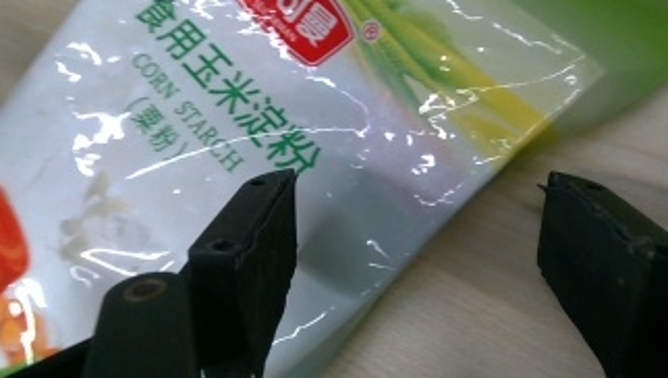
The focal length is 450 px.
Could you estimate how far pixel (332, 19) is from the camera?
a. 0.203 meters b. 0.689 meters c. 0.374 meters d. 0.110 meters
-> d
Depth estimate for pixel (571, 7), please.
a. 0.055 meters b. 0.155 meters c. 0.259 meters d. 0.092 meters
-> d
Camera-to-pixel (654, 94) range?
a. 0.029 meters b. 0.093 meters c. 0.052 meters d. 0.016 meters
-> b
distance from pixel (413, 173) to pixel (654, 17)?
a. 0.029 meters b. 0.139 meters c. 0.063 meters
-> c
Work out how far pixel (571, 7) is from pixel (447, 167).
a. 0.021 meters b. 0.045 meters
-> b
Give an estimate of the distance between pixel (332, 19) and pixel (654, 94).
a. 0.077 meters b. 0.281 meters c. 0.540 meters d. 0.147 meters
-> a
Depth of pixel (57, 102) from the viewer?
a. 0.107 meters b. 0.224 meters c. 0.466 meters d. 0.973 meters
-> a
